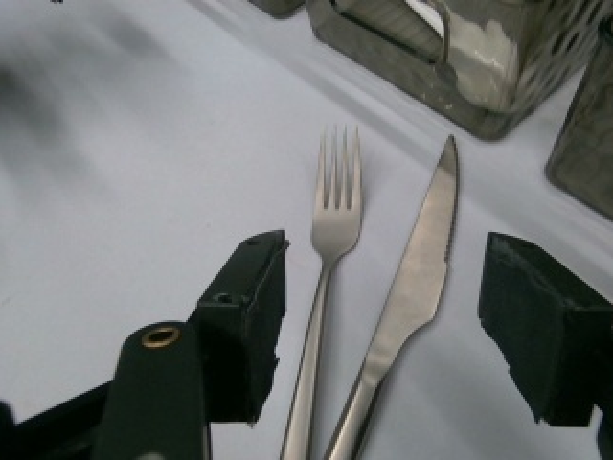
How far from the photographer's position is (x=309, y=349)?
0.564 ft

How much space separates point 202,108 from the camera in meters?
0.265

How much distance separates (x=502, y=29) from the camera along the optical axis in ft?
0.502

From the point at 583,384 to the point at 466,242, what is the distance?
0.118 m

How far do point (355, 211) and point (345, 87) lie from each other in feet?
0.288

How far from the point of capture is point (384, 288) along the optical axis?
7.07 inches

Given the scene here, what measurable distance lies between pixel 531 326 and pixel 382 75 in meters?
0.196

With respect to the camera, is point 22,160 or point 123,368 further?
point 22,160

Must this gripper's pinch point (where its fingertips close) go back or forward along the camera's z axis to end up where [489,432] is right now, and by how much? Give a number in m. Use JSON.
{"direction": "forward", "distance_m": 0.033}

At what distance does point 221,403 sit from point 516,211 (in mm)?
158

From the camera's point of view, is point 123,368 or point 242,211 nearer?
point 123,368

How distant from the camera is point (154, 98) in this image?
0.280m

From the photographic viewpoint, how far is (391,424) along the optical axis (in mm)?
153

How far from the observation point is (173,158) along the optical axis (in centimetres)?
24.9

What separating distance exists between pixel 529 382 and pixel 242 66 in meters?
0.256

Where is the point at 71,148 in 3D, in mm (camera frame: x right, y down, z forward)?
(-146, -51, 273)

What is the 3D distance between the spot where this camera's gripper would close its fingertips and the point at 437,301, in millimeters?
72

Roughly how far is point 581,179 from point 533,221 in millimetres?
26

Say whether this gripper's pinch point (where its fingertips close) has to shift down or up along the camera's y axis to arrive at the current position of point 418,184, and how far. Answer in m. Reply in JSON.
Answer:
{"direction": "up", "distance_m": 0.029}

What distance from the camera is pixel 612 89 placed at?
5.22 inches

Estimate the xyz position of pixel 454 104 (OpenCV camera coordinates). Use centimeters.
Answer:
(7.4, -6.3, 20.2)

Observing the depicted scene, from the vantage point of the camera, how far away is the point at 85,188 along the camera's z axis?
25.3 cm

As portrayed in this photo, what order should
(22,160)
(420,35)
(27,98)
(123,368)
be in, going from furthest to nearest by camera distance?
(27,98) > (22,160) > (420,35) > (123,368)

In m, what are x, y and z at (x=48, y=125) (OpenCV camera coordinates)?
(-0.170, -0.069, 0.290)

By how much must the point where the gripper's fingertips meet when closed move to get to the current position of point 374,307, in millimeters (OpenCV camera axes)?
(11, 27, 65)

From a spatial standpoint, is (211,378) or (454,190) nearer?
(211,378)

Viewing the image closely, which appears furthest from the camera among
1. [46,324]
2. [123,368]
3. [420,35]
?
[420,35]
